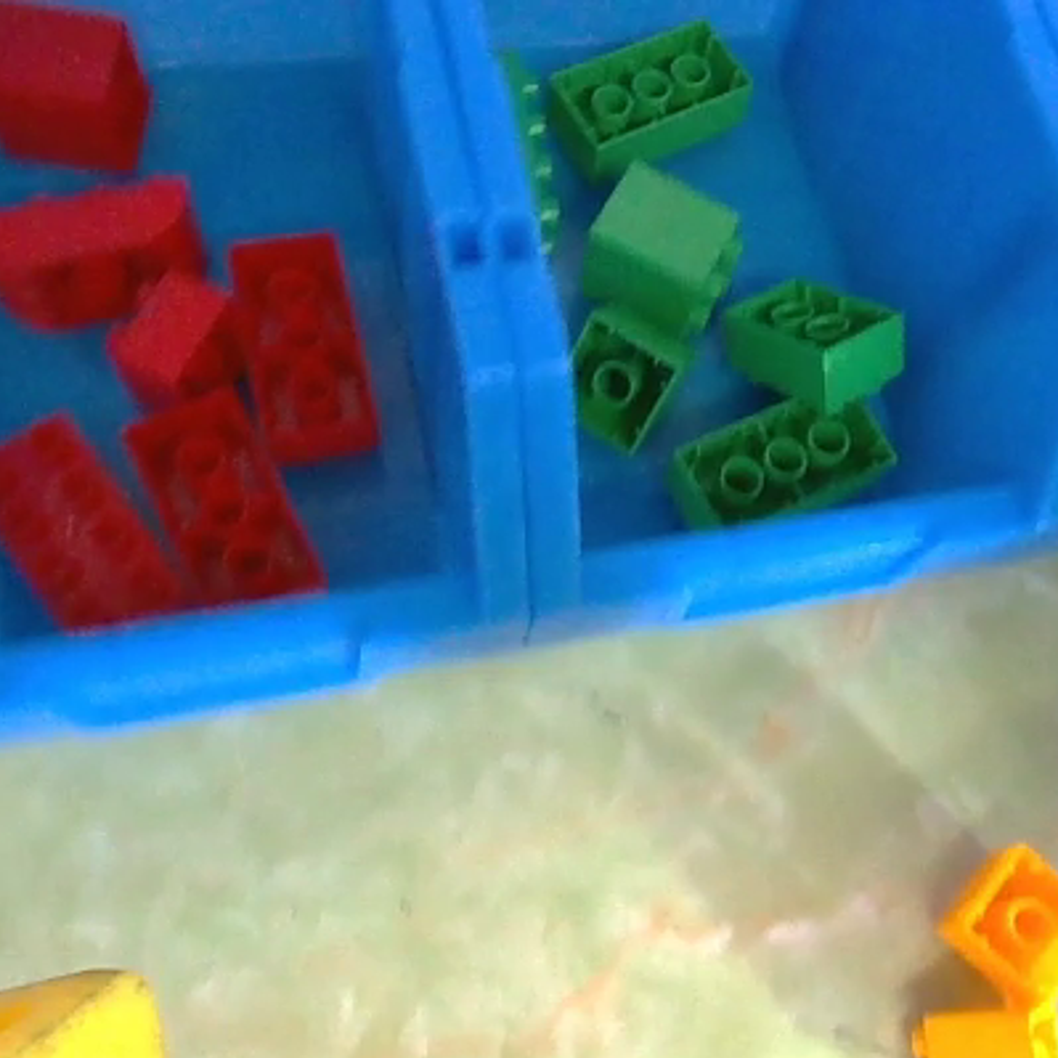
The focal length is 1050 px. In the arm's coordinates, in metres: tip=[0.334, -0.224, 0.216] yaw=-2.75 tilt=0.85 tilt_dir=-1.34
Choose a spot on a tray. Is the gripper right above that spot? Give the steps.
Tray: pixel (176, 664)
Where the gripper would land: (504, 978)
Gap right in the image ≈ -0.082 m
Gap up in the image ≈ 0.066 m
Image right, in the arm's axes = (cos(yaw), sin(yaw)) = (cos(-2.75), sin(-2.75)) = (-0.924, -0.382)
Image up, in the arm's axes = (-sin(yaw), cos(yaw)) = (0.382, -0.924)
Move = gap right × image right + gap up × image up = -0.082 × (-0.924, -0.382) + 0.066 × (0.382, -0.924) = (0.101, -0.030) m
Goal = tip + move = (0.334, -0.224) + (0.101, -0.030) = (0.435, -0.254) m
Distance to move = √(0.101² + (-0.030)²) = 0.105 m
Lined up (within 0.02 m)? 0.105 ≥ 0.02, so no
